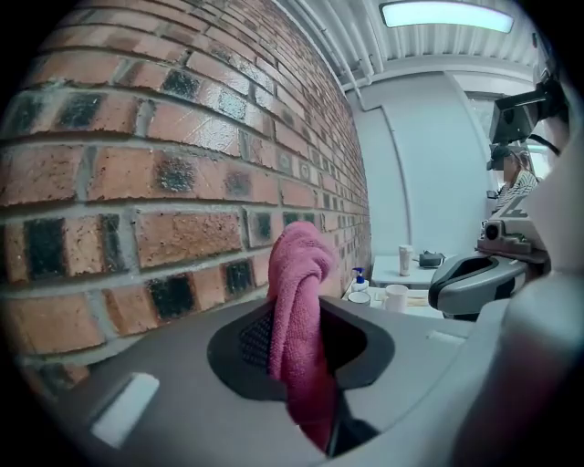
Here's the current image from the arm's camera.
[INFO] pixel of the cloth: 296,300
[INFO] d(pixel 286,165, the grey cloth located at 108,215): grey cloth not visible
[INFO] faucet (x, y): not in view
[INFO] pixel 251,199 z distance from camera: 18 cm
